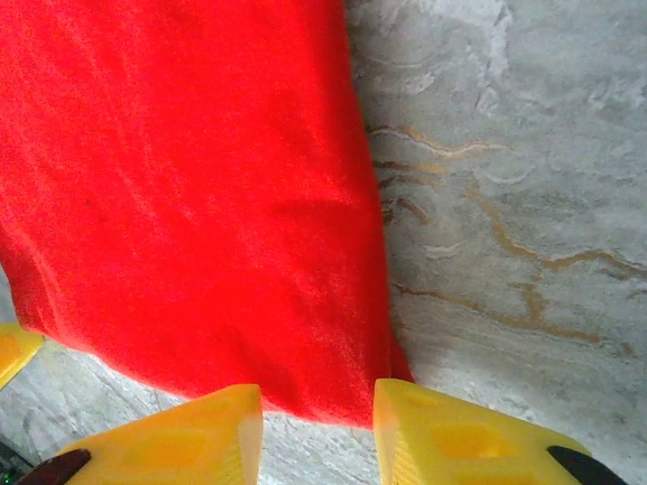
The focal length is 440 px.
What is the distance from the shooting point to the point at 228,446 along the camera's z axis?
66 mm

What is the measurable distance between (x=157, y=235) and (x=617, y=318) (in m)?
0.120

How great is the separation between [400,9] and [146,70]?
0.066 m

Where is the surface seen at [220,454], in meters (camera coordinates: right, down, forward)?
(-0.015, 0.031, 0.064)

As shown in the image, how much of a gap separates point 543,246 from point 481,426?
36 millimetres

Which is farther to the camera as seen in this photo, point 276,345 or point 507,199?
point 276,345

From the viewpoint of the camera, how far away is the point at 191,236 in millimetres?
125

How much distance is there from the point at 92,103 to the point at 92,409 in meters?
0.203

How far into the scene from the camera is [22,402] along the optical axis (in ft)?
1.152

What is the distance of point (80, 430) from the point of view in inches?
11.28

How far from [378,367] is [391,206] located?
0.125ft

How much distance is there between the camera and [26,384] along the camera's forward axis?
330mm

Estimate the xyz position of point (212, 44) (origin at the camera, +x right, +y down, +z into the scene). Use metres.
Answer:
(-0.025, -0.045, 0.097)

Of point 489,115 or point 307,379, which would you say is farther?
point 307,379

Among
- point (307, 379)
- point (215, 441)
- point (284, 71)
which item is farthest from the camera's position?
point (307, 379)

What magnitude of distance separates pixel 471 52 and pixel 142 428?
8.8 cm

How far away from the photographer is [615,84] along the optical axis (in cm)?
7.0

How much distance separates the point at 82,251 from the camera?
0.542ft

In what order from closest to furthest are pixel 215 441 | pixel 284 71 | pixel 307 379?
pixel 215 441 → pixel 284 71 → pixel 307 379

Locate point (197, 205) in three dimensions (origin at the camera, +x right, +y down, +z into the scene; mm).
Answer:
(-34, -10, 118)

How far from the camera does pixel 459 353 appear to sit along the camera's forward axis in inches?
4.05

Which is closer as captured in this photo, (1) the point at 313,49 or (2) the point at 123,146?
(1) the point at 313,49

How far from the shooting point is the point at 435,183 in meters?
0.093
